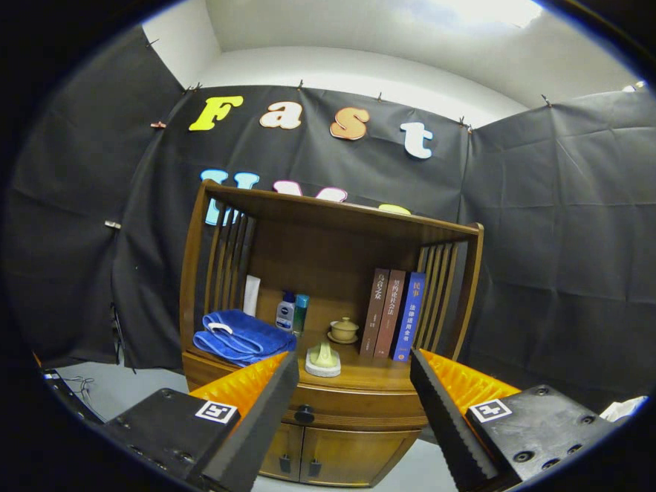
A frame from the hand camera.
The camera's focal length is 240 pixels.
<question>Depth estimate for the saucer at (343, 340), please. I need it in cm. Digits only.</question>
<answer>63.1</answer>
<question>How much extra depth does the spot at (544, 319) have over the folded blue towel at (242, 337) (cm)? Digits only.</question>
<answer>11.8</answer>
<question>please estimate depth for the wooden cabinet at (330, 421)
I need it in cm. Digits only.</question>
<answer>36.5</answer>
